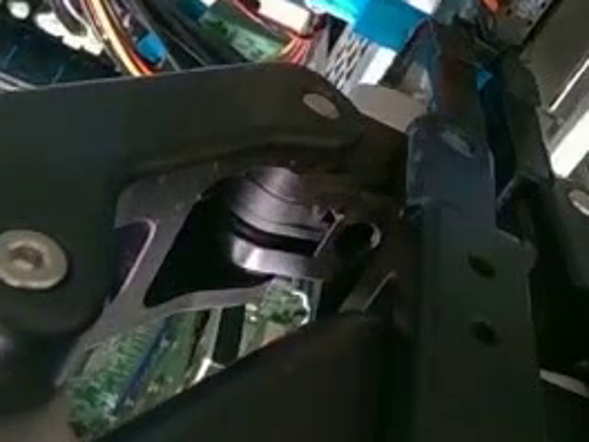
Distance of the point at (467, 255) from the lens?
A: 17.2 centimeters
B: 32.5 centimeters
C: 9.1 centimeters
C: 9.1 centimeters
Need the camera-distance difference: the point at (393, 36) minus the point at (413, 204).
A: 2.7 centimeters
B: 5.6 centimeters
B: 5.6 centimeters
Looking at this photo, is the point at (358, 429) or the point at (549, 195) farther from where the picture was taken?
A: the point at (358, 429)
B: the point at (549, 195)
B: the point at (549, 195)
